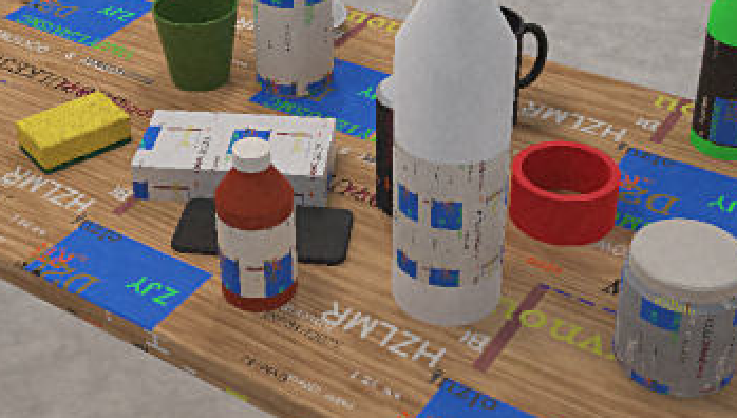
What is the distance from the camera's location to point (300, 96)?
125.0cm

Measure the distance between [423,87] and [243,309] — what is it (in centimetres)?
25.6

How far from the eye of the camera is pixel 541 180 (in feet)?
3.674

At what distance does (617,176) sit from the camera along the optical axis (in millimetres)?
1062

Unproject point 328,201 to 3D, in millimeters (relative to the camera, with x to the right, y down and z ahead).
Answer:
(-37, -7, 1112)

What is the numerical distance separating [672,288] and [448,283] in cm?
17.2

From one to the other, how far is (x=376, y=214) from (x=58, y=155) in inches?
12.27

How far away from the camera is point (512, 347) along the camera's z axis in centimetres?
96.1

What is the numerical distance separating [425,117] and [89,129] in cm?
41.8

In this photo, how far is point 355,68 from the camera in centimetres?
130.7

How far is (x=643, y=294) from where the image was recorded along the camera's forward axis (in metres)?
0.882

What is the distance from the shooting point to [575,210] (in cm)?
103.9

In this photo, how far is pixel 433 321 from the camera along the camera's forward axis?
979 mm

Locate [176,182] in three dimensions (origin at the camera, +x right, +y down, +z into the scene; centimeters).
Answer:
(-17.5, -2.4, 109.8)

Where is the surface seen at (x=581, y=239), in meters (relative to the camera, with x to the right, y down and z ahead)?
(0.181, 0.025, 1.059)

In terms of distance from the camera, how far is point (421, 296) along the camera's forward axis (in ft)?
3.180
